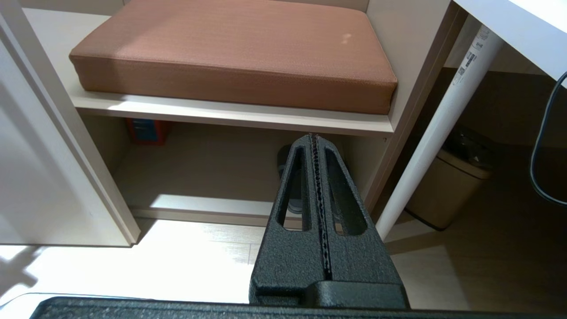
Query: Is point (513, 274) out past 200 centimetres from the camera?
Result: No.
Query: how far away is point (341, 26) from the camera in this shot
(in centimetres) Just the number.
Result: 75.0
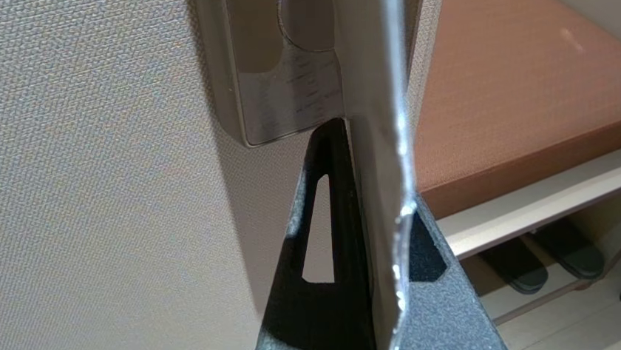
Query: Is point (13, 189) out past 10 centimetres from the camera?
Result: Yes.
Query: how far away is point (259, 178) from the camera in this shot
(in centimetres) Just the number.
Result: 22.8
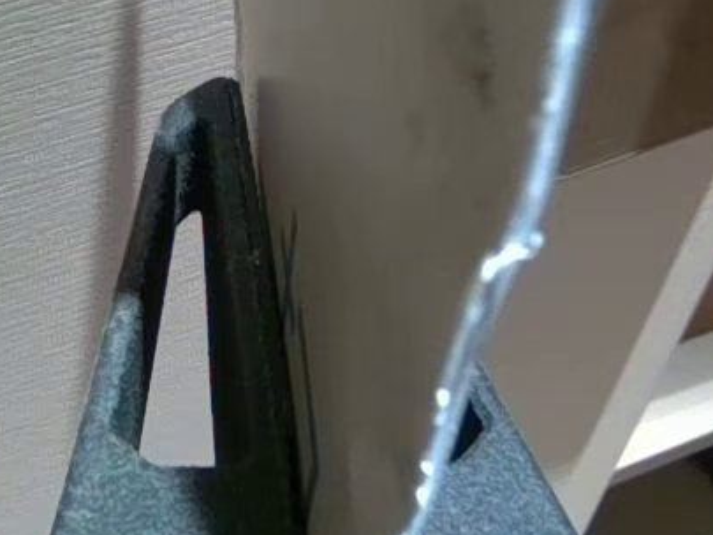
Query: Is point (617, 372) out past 62 centimetres from the camera?
Result: No.
Query: how far away is point (94, 219) from the camera in this shot
(in centimetres) Just the number.
Result: 18.6
